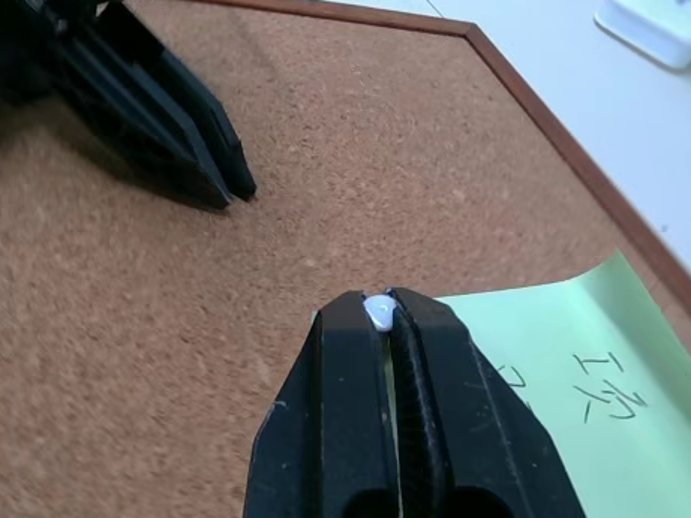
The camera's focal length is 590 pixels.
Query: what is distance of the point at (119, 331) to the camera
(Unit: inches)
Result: Roughly 6.3 in from the viewpoint.
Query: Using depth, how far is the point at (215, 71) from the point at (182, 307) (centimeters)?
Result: Around 13.2 cm, point to point.
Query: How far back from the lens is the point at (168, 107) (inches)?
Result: It's about 7.4 in away.
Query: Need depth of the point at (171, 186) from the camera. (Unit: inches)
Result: The point at (171, 186) sits about 7.8 in away.
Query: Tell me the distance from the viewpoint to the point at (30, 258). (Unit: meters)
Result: About 0.165 m.
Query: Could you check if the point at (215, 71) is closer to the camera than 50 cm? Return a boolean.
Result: True
